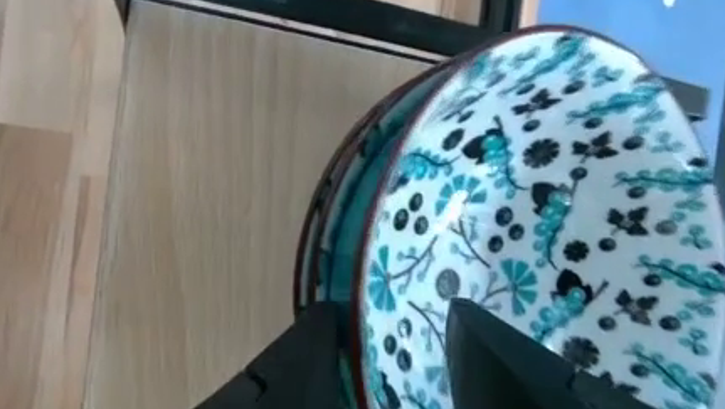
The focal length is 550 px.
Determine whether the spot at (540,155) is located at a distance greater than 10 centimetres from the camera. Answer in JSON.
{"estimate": true}
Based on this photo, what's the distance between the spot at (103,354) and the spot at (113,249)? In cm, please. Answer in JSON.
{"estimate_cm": 3.3}
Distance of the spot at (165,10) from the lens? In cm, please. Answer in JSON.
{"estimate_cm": 16.9}
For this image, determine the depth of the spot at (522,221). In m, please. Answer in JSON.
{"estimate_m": 0.161}
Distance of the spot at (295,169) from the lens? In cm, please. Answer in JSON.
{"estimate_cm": 18.4}
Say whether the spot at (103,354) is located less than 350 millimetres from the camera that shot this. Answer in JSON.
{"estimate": true}
